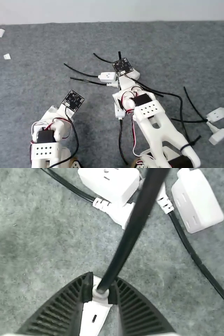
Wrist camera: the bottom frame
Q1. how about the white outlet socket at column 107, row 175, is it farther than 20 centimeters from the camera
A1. No.

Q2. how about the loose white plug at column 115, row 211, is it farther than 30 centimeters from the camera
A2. No.

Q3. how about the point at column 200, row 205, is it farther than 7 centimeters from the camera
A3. Yes.

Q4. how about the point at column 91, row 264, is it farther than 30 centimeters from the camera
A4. No.

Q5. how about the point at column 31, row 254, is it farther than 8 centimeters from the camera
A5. Yes.

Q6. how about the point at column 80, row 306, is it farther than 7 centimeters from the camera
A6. Yes.

